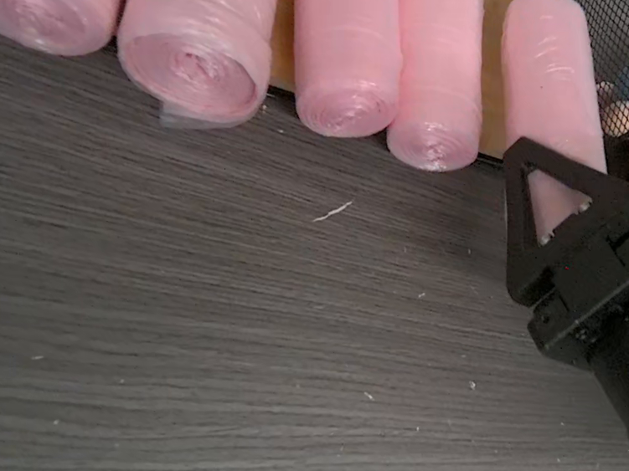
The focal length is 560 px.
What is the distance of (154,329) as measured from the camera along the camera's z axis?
0.246 metres

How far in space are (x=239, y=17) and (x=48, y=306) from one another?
119 millimetres

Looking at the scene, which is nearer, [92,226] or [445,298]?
[92,226]

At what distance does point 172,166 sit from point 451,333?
15.2 cm

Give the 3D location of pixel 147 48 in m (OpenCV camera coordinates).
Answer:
(-0.054, -0.062, 0.228)

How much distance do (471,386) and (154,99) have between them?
197mm

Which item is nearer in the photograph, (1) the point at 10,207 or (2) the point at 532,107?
(1) the point at 10,207

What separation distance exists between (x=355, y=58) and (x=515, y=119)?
0.282 feet

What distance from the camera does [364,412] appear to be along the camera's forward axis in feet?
0.871

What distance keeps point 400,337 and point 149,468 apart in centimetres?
11.8

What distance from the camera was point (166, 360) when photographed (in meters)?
0.244

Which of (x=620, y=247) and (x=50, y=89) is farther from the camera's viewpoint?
(x=50, y=89)

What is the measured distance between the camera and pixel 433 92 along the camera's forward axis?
25.9 cm

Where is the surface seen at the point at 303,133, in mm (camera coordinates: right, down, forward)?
(-2, -48, 295)

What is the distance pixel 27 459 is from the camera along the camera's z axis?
0.727ft

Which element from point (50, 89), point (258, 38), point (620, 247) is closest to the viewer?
point (620, 247)

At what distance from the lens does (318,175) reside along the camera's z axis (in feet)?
0.956

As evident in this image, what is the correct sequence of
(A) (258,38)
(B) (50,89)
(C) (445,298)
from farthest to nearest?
(C) (445,298), (B) (50,89), (A) (258,38)

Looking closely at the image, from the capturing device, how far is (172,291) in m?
0.252

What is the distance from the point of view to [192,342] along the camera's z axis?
249mm

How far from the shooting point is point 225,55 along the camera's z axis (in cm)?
22.6

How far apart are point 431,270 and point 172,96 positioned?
14.4 cm

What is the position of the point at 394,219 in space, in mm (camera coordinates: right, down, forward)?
(45, -8, 301)
